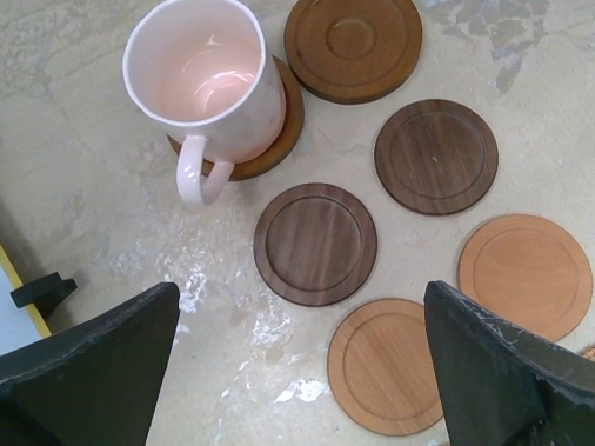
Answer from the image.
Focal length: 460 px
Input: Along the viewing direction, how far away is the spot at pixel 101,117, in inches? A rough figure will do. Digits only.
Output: 15
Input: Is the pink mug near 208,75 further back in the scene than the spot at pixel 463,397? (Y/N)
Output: Y
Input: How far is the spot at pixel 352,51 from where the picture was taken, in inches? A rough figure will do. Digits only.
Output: 14
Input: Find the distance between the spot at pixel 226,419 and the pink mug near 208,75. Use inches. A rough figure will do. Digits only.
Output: 10
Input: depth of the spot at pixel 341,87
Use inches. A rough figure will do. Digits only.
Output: 14
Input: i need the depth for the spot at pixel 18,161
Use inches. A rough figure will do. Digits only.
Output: 15
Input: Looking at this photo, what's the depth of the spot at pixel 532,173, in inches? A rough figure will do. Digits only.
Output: 13
